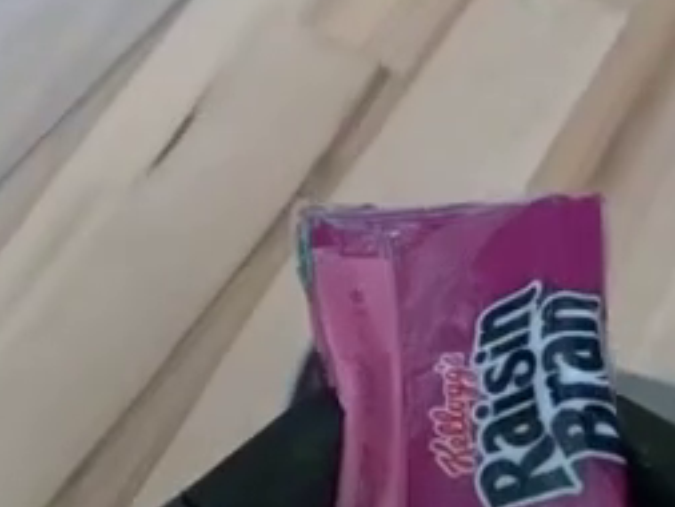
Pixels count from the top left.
The spot at (412, 25) sits 250 mm from the camera.
The distance between the camera and the pink Raisin Bran box at (460, 438) comes out to 93 mm.
Comparing the spot at (564, 233) with the spot at (164, 6), the nearer to the camera is the spot at (564, 233).
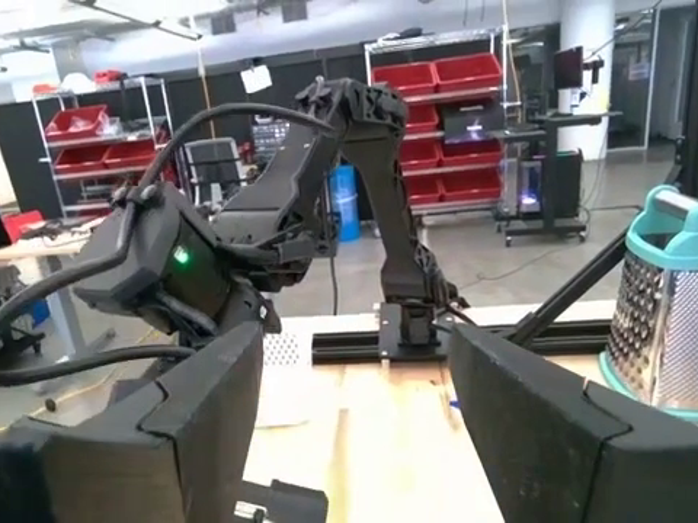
The spot at (41, 259) sits 2416 mm from the camera.
The distance between the camera and the teal-and-grey grater at (671, 314) comes out to 537 mm.
Comparing the spot at (191, 483) with the spot at (18, 241), the nearer to the camera is the spot at (191, 483).
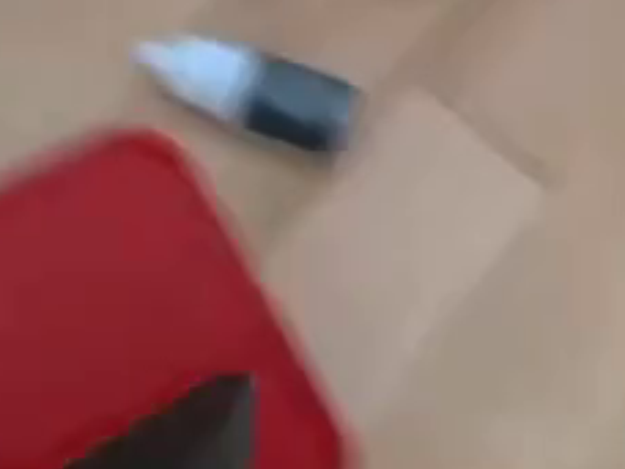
The spot at (37, 245) sits 126 mm from the camera.
The distance between the camera and the spot at (113, 23) comes out to 217 mm.
Comparing the spot at (259, 133) with the spot at (53, 355), the nearer to the camera is the spot at (53, 355).
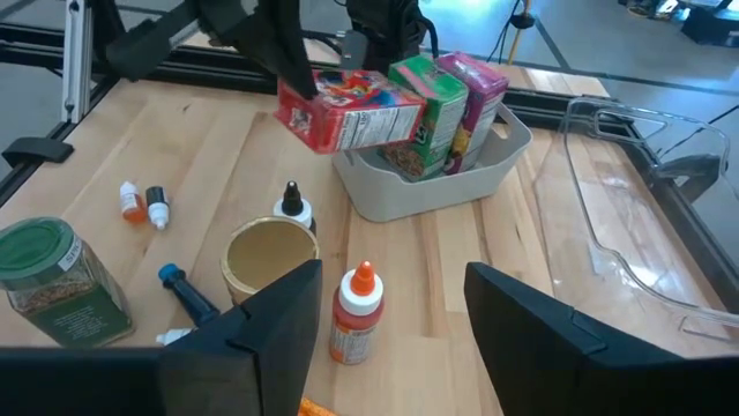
The small red cereal box at (351, 110) sits 288 mm from the camera.
The distance between the camera and the spot at (695, 37) comes out to 3217 mm.
Comparing the spot at (253, 334) with the spot at (174, 222), the nearer to the camera is the spot at (253, 334).
